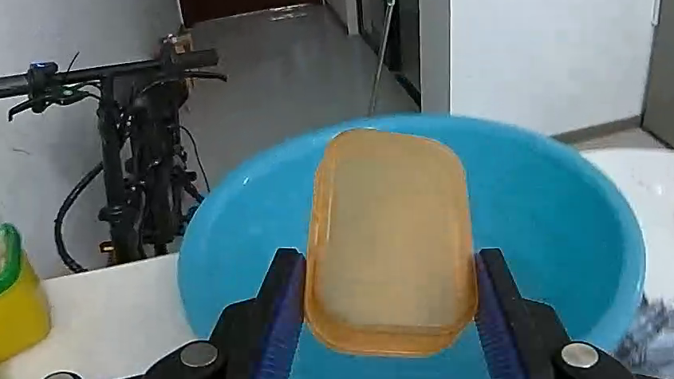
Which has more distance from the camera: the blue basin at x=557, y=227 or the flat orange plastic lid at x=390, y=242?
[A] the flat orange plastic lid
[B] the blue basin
B
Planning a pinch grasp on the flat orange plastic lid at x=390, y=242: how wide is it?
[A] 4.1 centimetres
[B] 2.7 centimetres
A
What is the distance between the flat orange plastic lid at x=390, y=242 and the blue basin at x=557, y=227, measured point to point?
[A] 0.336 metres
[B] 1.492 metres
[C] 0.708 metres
A
